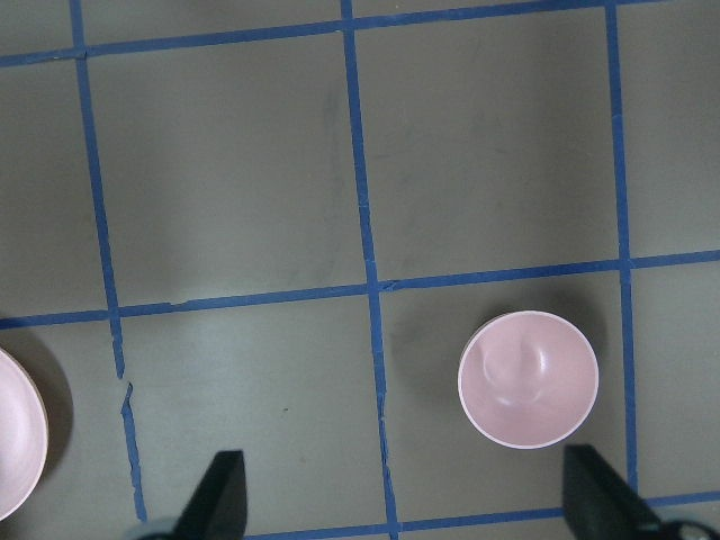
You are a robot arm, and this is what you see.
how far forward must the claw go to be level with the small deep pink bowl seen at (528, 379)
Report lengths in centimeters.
32.6 centimeters

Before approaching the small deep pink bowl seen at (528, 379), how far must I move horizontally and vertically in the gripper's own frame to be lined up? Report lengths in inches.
5.6 inches to the right and 3.1 inches down

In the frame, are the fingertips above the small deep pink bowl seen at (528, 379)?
no

